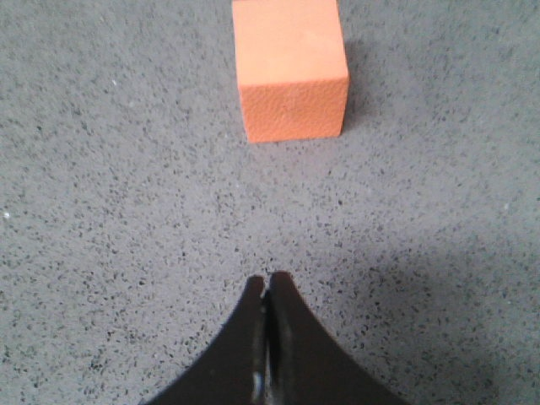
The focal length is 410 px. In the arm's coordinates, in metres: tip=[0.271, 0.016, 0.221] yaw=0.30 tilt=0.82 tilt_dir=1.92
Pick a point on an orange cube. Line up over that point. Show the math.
Orange cube: at (291, 62)
Where the gripper would land: (289, 350)
Gap right in the image ≈ 0.008 m
Gap up in the image ≈ 0.135 m
Image right, in the arm's axes = (cos(yaw), sin(yaw)) = (cos(0.30), sin(0.30)) = (0.955, 0.296)
Image up, in the arm's axes = (-sin(yaw), cos(yaw)) = (-0.296, 0.955)
Move = gap right × image right + gap up × image up = 0.008 × (0.955, 0.296) + 0.135 × (-0.296, 0.955) = (-0.032, 0.131) m
Goal = tip + move = (0.271, 0.016) + (-0.032, 0.131) = (0.239, 0.147) m
Distance to move = √((-0.032)² + 0.131²) = 0.135 m
Lined up already (within 0.02 m)? 0.135 ≥ 0.02, so no
